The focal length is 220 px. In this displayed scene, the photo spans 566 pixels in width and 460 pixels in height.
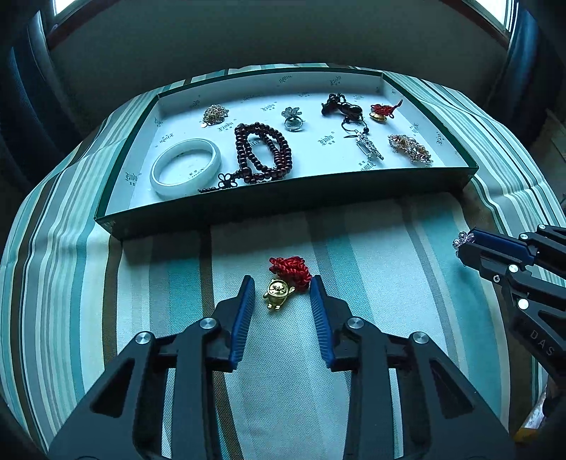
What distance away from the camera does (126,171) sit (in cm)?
16.2

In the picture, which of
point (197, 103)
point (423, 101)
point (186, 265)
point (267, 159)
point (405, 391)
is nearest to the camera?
point (405, 391)

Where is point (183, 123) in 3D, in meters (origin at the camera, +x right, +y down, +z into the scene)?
(-0.123, -0.131, 0.227)

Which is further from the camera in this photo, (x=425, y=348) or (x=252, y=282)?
(x=252, y=282)

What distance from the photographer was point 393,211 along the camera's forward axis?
155 mm

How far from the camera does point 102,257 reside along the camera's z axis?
0.139 metres

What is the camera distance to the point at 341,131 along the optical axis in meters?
0.206

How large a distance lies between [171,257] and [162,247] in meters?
0.013

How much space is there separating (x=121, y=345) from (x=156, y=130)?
0.807 ft

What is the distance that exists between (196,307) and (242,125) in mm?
160

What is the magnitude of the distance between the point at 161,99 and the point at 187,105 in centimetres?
4.1

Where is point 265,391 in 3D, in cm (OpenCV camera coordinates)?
(-0.9, 9.2, 9.7)

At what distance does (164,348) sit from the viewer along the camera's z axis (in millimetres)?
66

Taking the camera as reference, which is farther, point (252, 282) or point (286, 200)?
point (286, 200)

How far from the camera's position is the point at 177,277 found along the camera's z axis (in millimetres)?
132

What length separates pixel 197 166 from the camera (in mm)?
183

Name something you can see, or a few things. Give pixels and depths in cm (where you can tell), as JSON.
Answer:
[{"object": "white bangle", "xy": [186, 166]}, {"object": "crystal brooch", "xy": [409, 148], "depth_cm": 18.0}, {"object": "ring", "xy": [292, 118]}, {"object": "shallow green box", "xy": [283, 209], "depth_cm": 14.9}, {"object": "small gold figure charm", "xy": [277, 293], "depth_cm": 12.1}, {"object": "red knotted cord", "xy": [289, 268]}]

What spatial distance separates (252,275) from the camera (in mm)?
133
